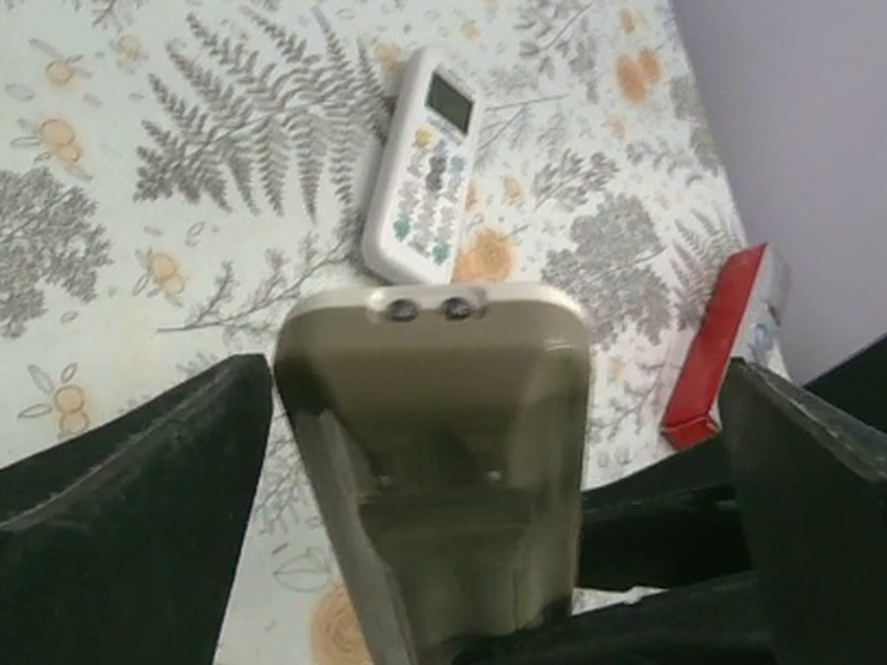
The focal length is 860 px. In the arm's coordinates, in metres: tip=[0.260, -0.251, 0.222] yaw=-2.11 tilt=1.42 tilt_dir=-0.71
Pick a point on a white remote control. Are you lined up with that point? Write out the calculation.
White remote control: at (411, 237)
Where the gripper would land, going straight down: (27, 517)
Gap right in the picture ≈ 0.125 m
Gap up in the picture ≈ 0.142 m
Picture right, in the arm's axes = (cos(yaw), sin(yaw)) = (cos(-2.11), sin(-2.11)) = (-0.513, -0.858)
Picture up, in the arm's axes = (-sin(yaw), cos(yaw)) = (0.858, -0.513)
Move = gap right × picture right + gap up × picture up = 0.125 × (-0.513, -0.858) + 0.142 × (0.858, -0.513) = (0.058, -0.180) m
New position = tip + move = (0.260, -0.251) + (0.058, -0.180) = (0.318, -0.431) m
Length of the move = √(0.058² + (-0.180)²) = 0.189 m
Lined up (within 0.02 m)? 0.189 ≥ 0.02, so no
